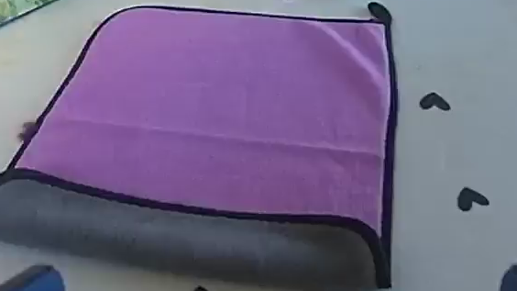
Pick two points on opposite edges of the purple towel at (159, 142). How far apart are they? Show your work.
Physical size ≈ 29.5 cm
Opposite edges: (32, 134), (392, 157)
Apparent size = √((392 − 32)² + (157 − 134)²) = 361 px
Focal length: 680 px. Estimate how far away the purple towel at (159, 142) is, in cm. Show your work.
Depth = focal length × physical size / apparent size = 680 × 29.5 / 361 = 55.6 cm
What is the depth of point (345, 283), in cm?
43.1
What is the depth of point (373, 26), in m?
0.671
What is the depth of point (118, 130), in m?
0.546
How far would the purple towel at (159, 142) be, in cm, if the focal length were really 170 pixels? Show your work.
Depth = focal length × physical size / apparent size = 170 × 29.5 / 361 = 13.9 cm
